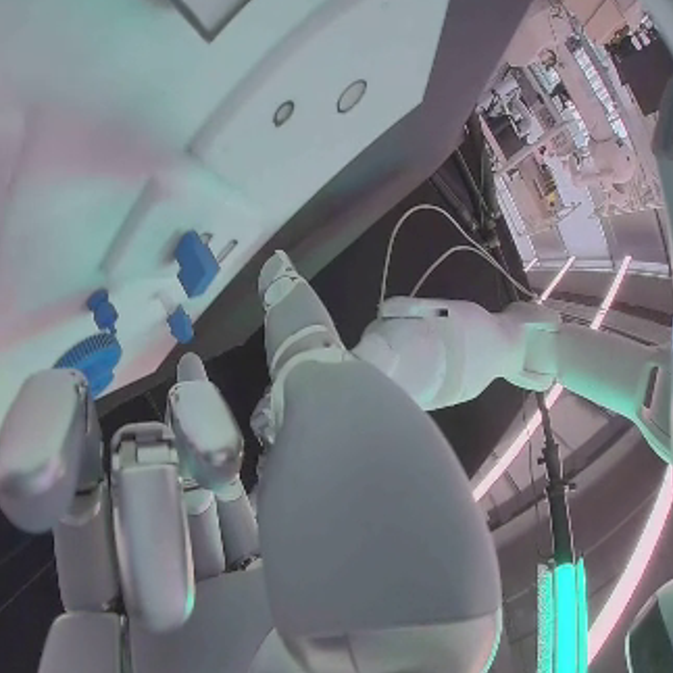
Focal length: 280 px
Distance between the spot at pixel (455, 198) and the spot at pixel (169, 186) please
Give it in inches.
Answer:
Approx. 27.2 inches
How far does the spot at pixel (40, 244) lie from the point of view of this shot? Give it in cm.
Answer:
Approx. 6.7 centimeters
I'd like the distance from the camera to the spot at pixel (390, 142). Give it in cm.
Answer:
Approx. 28.0 centimeters
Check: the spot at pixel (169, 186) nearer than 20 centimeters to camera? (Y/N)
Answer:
Y
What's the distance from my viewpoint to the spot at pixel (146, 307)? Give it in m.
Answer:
Approx. 0.184 meters
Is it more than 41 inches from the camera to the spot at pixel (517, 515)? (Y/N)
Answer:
Y
